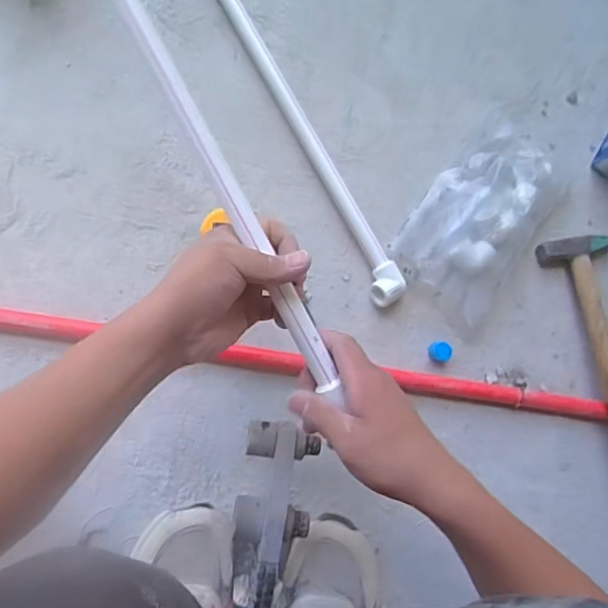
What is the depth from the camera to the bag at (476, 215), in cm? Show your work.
Edge pixels: (552, 146), (445, 319)
Real span across the line of sight: about 24.5 cm
Span in pixels = sqrt((552 - 445)^2 + (319 - 146)^2) = 203 px
Focal length: about 500 px
Depth = focal length * real span / span in pixels = 500 * 24.5 / 203 = 60.3 cm
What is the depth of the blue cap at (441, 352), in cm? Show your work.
Edge pixels: (427, 352), (452, 352)
Real span across the line of sight: about 2.9 cm
Span in pixels = 452 - 427 = 25 px
Depth = focal length * real span / span in pixels = 500 * 2.9 / 25 = 58.0 cm
